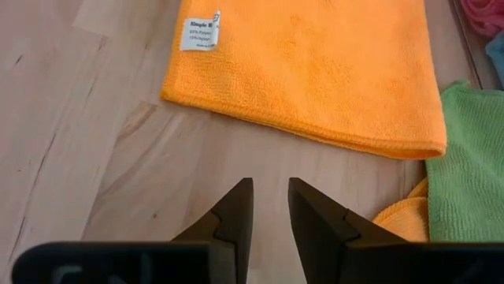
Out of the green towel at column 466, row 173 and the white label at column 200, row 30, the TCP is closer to the white label.
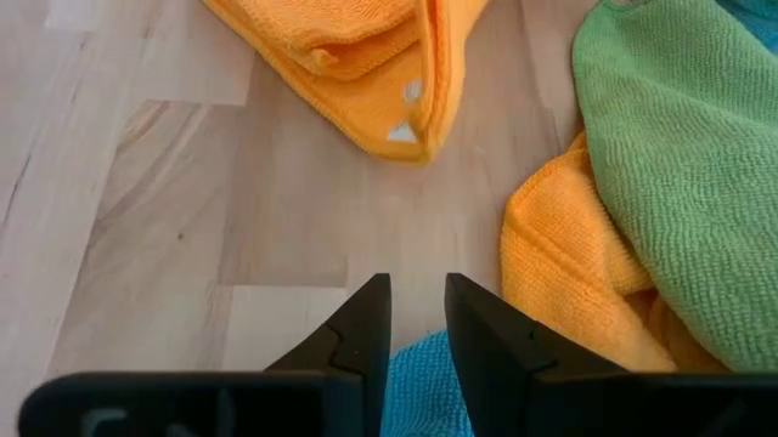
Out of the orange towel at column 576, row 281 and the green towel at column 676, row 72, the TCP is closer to the orange towel.
